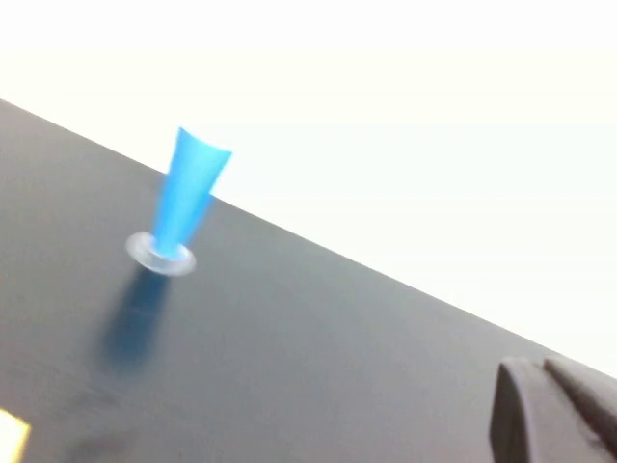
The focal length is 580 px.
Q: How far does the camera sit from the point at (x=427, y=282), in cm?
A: 64.8
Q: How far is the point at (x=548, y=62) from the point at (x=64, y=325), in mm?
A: 465
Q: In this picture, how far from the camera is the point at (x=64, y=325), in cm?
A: 39.9
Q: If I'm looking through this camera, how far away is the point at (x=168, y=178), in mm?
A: 463
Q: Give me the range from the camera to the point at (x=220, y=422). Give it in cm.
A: 38.7
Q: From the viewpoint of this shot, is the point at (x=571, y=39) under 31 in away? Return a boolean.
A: True
